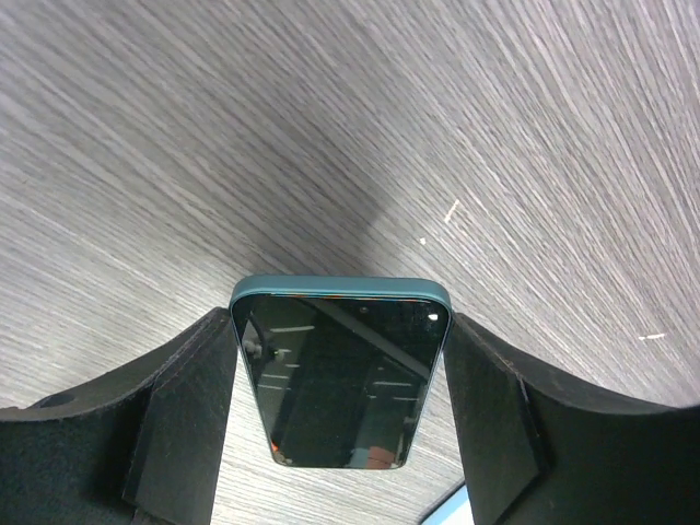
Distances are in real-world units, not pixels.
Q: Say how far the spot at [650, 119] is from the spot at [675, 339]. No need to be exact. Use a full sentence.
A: The 3D distance between the spot at [650, 119] and the spot at [675, 339] comes to 17 centimeters.
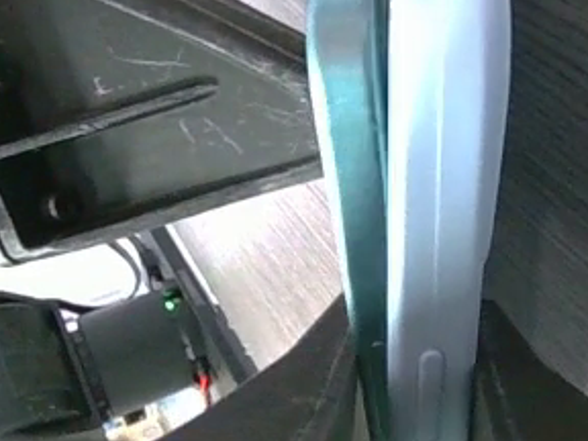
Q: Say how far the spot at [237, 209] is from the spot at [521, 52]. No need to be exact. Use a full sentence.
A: The 3D distance between the spot at [237, 209] and the spot at [521, 52] comes to 22 centimeters.
